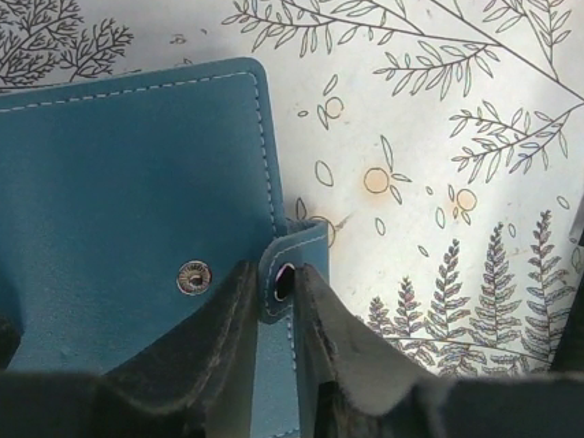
The flower-patterned table covering - right of the hand or not? Return a boolean. true
What advance is still needed to bring the fingertips level with the flower-patterned table covering (m)? Number only. 0.072
